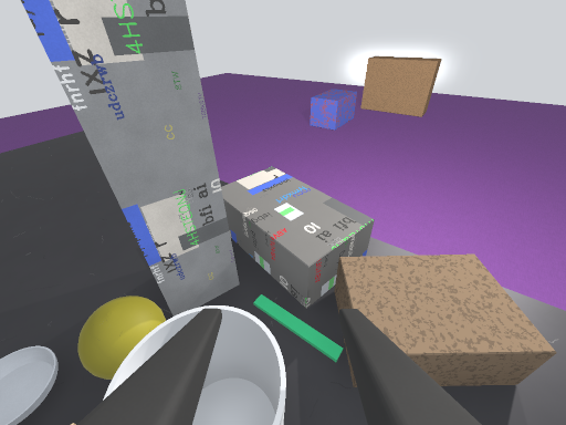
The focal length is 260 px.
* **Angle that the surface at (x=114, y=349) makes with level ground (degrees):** 50°
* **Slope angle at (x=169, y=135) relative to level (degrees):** 90°
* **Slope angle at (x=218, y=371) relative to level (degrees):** 87°
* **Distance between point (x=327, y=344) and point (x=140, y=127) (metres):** 0.205 m
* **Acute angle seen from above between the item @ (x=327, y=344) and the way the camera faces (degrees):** 52°
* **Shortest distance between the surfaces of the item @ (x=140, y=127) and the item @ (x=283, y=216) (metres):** 0.025 m
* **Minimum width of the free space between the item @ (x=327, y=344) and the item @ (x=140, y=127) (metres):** 0.028 m
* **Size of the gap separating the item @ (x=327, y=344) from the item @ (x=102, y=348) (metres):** 0.076 m
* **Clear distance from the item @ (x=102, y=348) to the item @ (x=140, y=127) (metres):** 0.007 m
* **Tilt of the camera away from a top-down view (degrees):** 54°
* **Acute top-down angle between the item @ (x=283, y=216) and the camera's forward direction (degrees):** 40°
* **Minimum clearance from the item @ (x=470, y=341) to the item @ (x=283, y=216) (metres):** 0.004 m
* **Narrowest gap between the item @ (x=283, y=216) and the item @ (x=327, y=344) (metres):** 0.014 m
